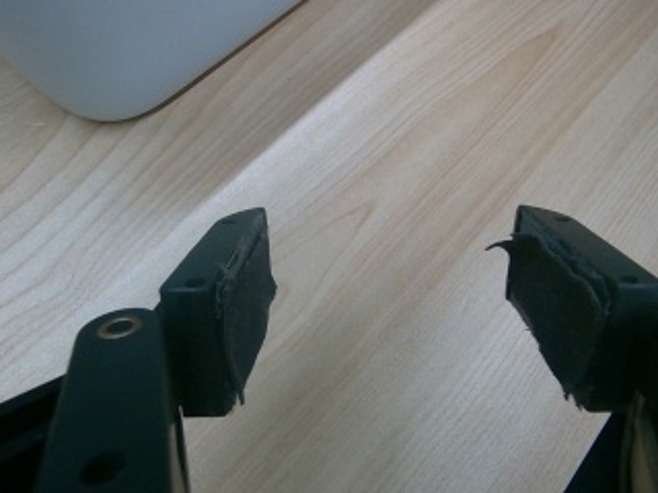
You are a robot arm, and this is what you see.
depth of the surface at column 299, row 352
No need to be exact. Answer: about 17 centimeters
Judge whether the surface at column 356, row 101 lies more than 9 centimeters away from the camera. Reply YES or NO. Answer: YES
How far away from the viewer does the surface at column 194, row 42 sit? No need to be exact. Answer: about 18 centimeters
How far back from the lens is the tray @ column 120, row 62? No need to be exact. Answer: about 16 centimeters
Estimate how far from the lens the surface at column 552, row 286 is. No need to be exact. Answer: about 9 centimeters
What's the camera's distance to the surface at column 587, row 95? No need to be exact. Answer: about 21 centimeters
Farther one, the surface at column 52, row 64 or the surface at column 601, row 393? Answer: the surface at column 52, row 64
How far from the tray @ column 120, row 62 is the surface at column 194, row 42? No need to be exact. Answer: about 3 centimeters
